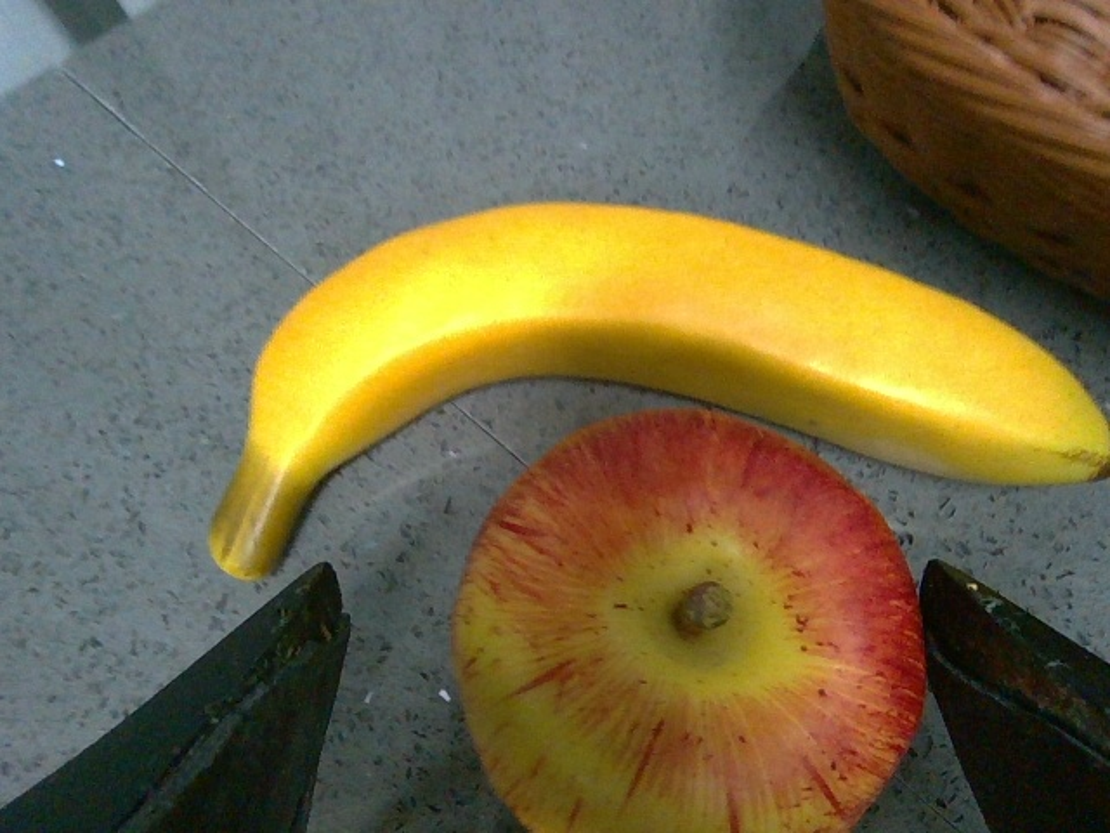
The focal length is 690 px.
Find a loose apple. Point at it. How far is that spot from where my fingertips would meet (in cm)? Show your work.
Where the fingertips would meet: at (615, 572), depth ≈ 10.2 cm
Loose apple: at (694, 627), depth ≈ 9.0 cm
Ahead = object depth - fingertip depth = 9.0 - 10.2 = -1.2 cm
Right of the fingertips ≈ 0.9 cm
Down from the fingertips ≈ 0.5 cm
Total distance = sqrt(ahead^2 + right^2 + down^2) = sqrt((-1.2)^2 + 0.9^2 + 0.5^2) = 1.6 cm
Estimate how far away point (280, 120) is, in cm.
24.1
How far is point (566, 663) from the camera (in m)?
0.086
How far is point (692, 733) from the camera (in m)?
0.083
